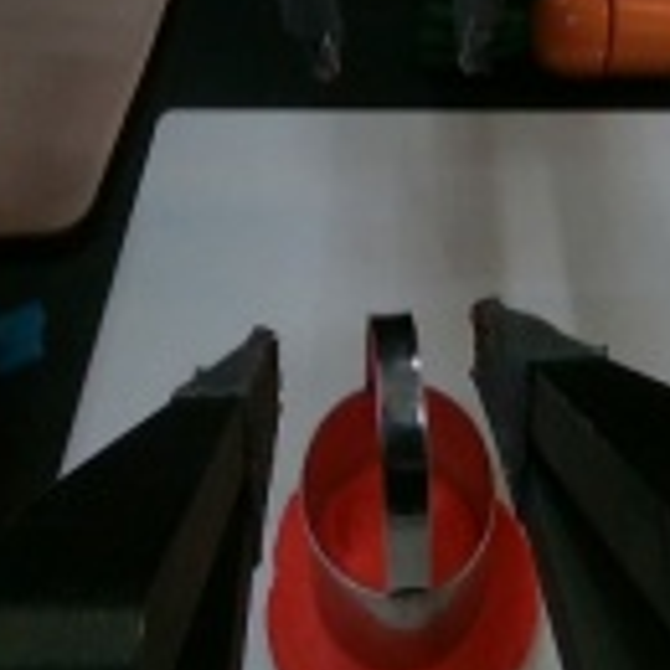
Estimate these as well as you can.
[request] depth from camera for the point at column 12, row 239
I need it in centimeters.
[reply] That's 34.6 centimeters.
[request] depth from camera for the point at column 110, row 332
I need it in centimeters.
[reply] That's 32.0 centimeters.
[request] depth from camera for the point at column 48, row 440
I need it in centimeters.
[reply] That's 29.6 centimeters.
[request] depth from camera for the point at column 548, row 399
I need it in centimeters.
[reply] That's 11.0 centimeters.
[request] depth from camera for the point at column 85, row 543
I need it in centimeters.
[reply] That's 8.4 centimeters.
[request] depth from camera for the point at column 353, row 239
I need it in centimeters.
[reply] That's 34.1 centimeters.
